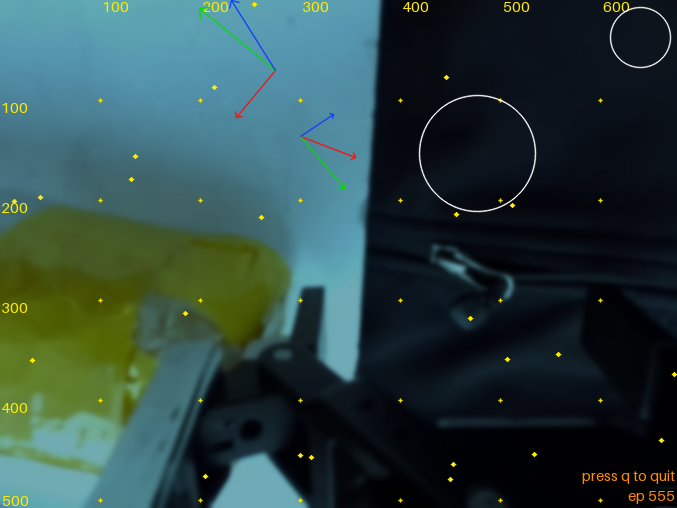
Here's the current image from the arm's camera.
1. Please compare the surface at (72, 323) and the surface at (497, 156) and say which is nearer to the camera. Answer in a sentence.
Between the surface at (72, 323) and the surface at (497, 156), the one that comes first in depth is the surface at (72, 323).
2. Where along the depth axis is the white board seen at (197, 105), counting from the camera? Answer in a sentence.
From the lens, the white board seen at (197, 105) is about 170mm away.
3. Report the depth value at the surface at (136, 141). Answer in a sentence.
In this image, the depth of the surface at (136, 141) is roughly 177mm.
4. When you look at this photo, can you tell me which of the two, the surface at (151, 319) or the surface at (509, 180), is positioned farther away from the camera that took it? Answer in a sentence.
From the camera's viewpoint, the farther of the surface at (151, 319) and the surface at (509, 180) is the surface at (509, 180).
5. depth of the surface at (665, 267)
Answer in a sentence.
Along the camera's viewing axis, the surface at (665, 267) is 166mm out.
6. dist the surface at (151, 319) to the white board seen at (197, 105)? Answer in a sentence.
The distance of the surface at (151, 319) from the white board seen at (197, 105) is about 74mm.
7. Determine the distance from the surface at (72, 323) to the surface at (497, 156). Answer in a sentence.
Taking depth into account, the surface at (72, 323) and the surface at (497, 156) are 130mm apart.
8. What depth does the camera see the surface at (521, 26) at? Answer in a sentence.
The surface at (521, 26) sits 149mm from the camera.
